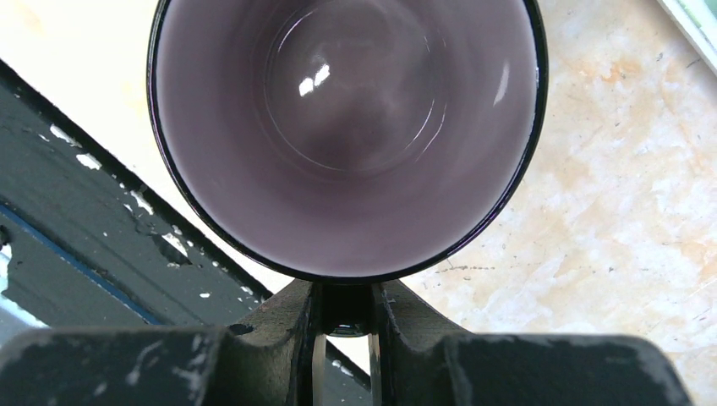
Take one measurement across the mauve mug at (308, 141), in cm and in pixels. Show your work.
True size: about 9.2 cm
Endpoints: (157, 141), (536, 141)
Apparent size = 536 - 157 = 379 px
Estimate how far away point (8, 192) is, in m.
0.194
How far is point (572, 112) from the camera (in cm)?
16.8
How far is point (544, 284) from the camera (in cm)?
20.6
